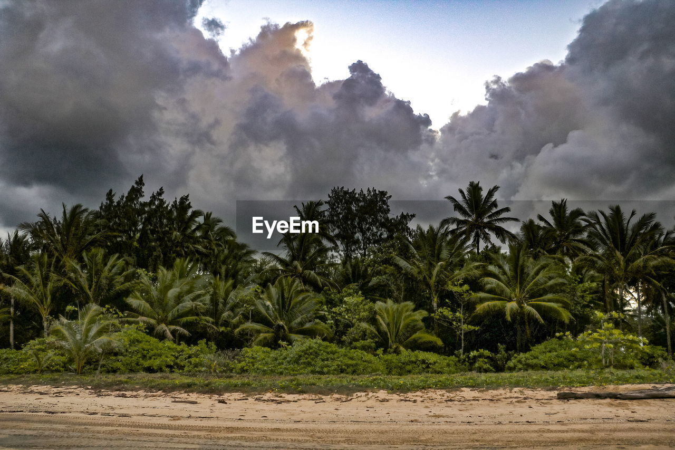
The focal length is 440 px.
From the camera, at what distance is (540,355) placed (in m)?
17.7

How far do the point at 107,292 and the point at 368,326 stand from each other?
1441cm

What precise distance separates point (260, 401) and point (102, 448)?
350 centimetres

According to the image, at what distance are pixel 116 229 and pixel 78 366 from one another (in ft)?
53.0

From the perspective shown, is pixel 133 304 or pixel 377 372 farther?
pixel 133 304

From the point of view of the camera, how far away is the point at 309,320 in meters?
23.0

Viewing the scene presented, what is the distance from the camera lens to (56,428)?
7.22 metres

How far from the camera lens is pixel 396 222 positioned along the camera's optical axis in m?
33.1

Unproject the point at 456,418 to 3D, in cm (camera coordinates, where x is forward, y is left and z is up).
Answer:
(748, -202, -328)

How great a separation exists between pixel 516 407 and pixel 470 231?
20897 millimetres

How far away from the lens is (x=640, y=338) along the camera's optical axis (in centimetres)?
1274

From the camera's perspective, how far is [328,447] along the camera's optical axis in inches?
239

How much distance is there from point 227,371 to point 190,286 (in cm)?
768

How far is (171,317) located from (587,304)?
2199 centimetres

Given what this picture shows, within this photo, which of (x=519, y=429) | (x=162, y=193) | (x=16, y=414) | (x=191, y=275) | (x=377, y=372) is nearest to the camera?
(x=519, y=429)

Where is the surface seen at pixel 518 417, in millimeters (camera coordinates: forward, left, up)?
(7371, -3024, -3223)

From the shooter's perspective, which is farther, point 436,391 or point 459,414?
point 436,391

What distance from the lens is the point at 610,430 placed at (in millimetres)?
6562

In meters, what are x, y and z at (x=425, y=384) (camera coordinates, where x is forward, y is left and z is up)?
(10.48, -2.09, -3.80)

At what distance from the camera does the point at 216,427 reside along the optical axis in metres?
7.13

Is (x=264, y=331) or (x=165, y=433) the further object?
(x=264, y=331)

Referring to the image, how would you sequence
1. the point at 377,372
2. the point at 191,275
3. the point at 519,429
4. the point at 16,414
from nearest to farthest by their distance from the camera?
the point at 519,429, the point at 16,414, the point at 377,372, the point at 191,275

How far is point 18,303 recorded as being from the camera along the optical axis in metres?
26.1
